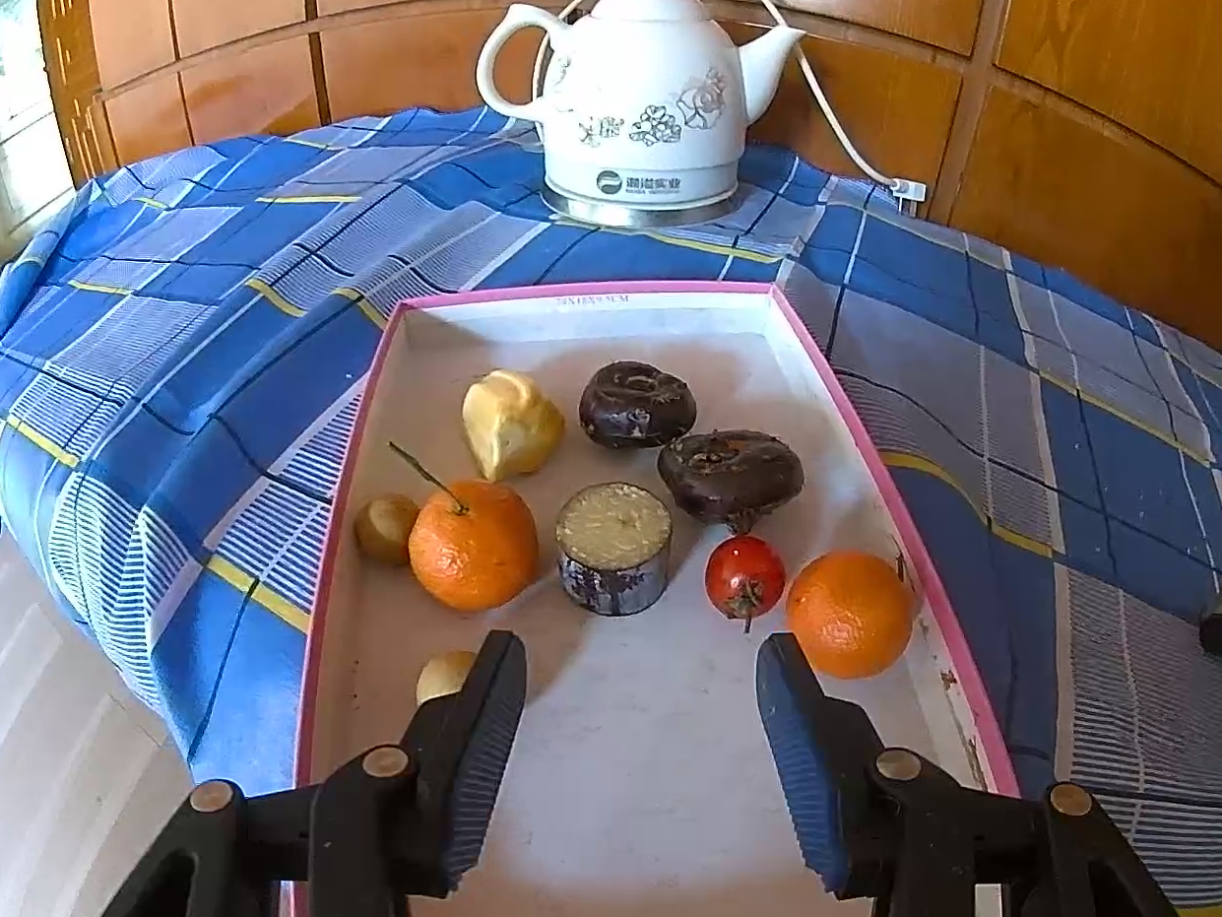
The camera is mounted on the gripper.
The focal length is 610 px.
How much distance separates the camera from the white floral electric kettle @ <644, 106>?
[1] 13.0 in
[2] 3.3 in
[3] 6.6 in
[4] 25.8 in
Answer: 1
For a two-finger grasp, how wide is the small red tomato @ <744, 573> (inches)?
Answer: 1.0 in
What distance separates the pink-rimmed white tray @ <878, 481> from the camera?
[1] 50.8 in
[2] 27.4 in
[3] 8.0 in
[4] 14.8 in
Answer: 3
